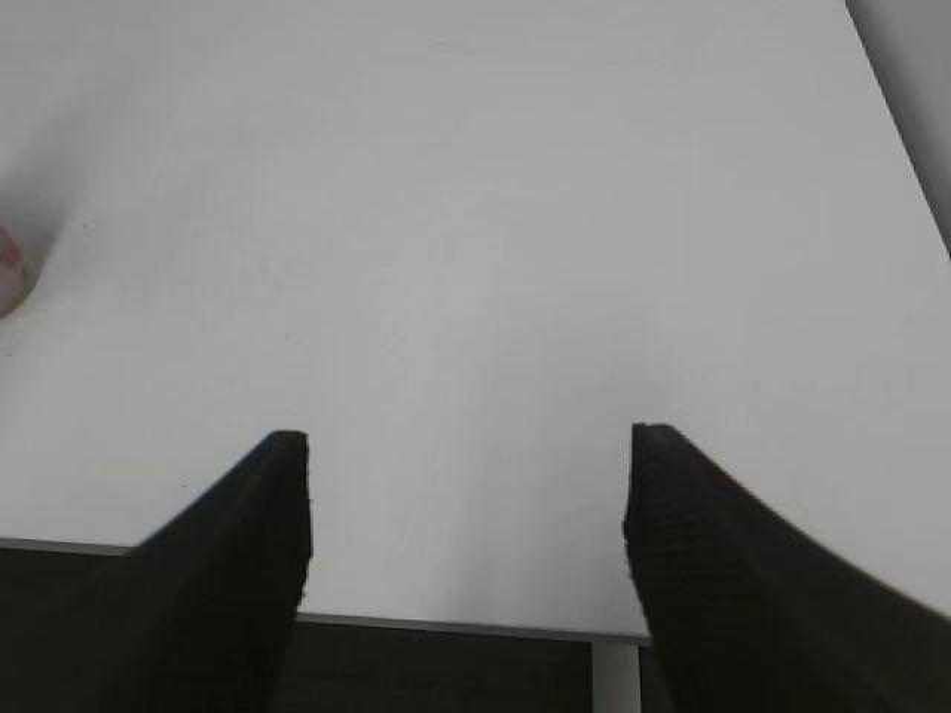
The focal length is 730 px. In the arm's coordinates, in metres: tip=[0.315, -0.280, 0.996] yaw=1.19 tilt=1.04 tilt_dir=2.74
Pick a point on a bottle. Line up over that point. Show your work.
Bottle: at (8, 268)
Going straight down, the gripper lands at: (447, 705)
Error right in the picture ≈ -0.257 m
Error up in the picture ≈ 0.231 m
Picture right, in the arm's axes = (cos(yaw), sin(yaw)) = (cos(1.19), sin(1.19)) = (0.372, 0.928)
Picture up, in the arm's axes = (-sin(yaw), cos(yaw)) = (-0.928, 0.372)
Move = error right * picture right + error up * picture up = -0.257 * (0.372, 0.928) + 0.231 * (-0.928, 0.372) = (-0.310, -0.153) m
Goal = tip + move = (0.315, -0.280) + (-0.310, -0.153) = (0.005, -0.433) m
Length of the move = sqrt((-0.310)^2 + (-0.153)^2) = 0.346 m
Lined up already (within 0.02 m)? 0.346 >= 0.02, so no
